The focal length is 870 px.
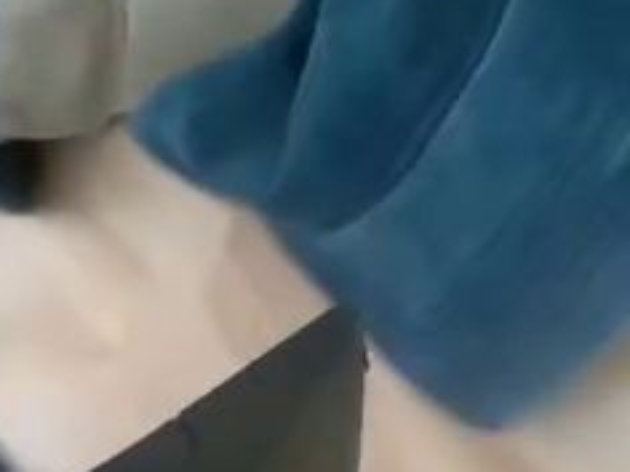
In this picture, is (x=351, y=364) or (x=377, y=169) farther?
(x=377, y=169)

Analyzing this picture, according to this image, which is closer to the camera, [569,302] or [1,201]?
[569,302]

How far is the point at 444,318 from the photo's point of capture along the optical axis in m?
0.245

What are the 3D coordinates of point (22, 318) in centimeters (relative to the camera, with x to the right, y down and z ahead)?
(-14.5, 4.1, 47.1)

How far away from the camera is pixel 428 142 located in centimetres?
23.7

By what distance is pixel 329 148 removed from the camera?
25.2cm

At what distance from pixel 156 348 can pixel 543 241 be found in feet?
0.729

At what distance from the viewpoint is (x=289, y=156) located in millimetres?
259

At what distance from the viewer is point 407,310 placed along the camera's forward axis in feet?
0.831

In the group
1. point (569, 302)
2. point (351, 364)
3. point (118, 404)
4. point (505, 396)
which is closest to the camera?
point (351, 364)

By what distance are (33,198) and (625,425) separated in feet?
1.059

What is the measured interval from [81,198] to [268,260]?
128 millimetres

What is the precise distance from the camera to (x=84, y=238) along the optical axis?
433mm

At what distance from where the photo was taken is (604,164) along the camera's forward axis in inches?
8.43

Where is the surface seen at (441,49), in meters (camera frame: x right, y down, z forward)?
(0.035, -0.051, 0.233)

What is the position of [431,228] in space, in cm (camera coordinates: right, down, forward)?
(3.3, -0.2, 24.1)

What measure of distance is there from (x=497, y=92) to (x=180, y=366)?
0.211 m

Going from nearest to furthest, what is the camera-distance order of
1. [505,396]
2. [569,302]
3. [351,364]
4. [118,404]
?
[351,364], [569,302], [505,396], [118,404]

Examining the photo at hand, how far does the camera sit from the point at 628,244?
0.684 feet

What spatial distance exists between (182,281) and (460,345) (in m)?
0.170

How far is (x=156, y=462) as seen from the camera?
0.225ft

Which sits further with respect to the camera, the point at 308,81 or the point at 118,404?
the point at 118,404

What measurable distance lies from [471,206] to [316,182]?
0.049m
